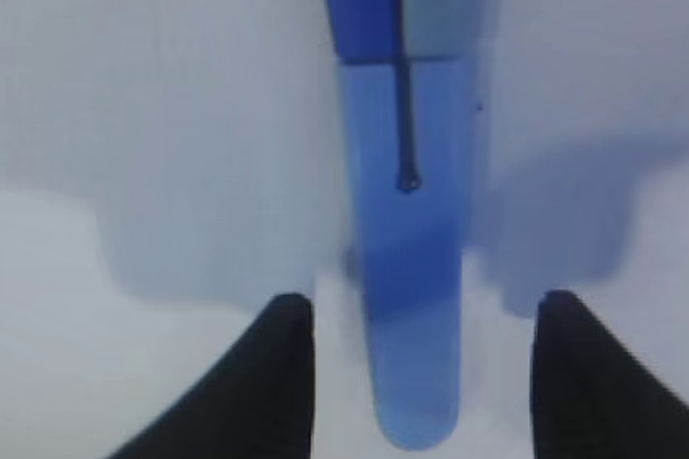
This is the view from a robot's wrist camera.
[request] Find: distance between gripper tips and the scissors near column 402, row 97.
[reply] Around 3.8 cm, I'd say.
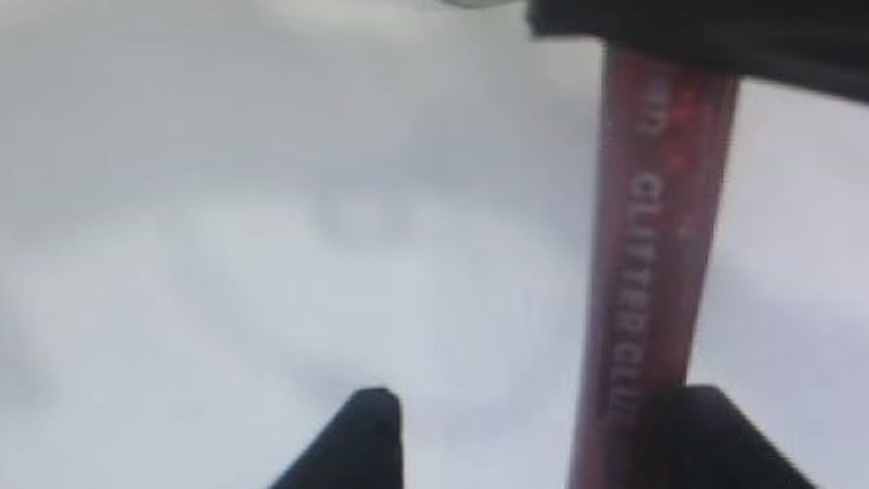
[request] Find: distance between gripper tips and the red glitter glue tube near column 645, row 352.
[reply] Around 2.0 cm, I'd say.
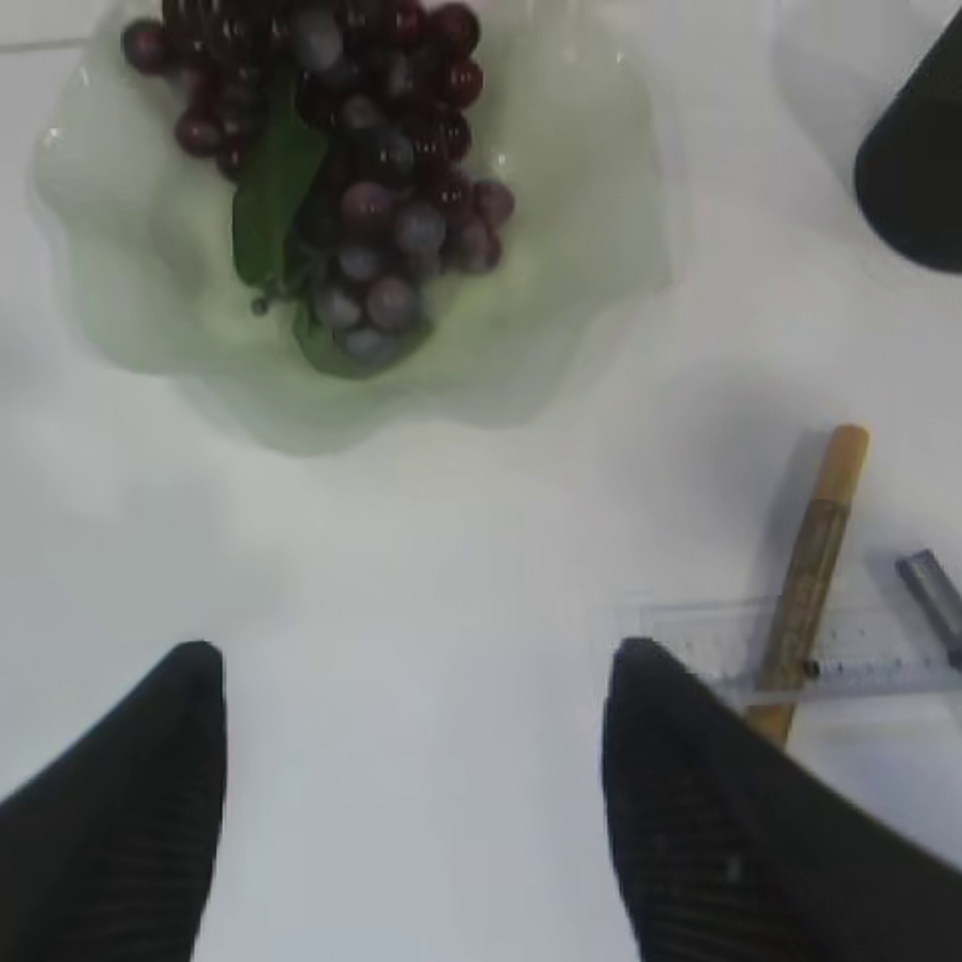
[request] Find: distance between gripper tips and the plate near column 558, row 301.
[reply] Around 27.1 cm, I'd say.
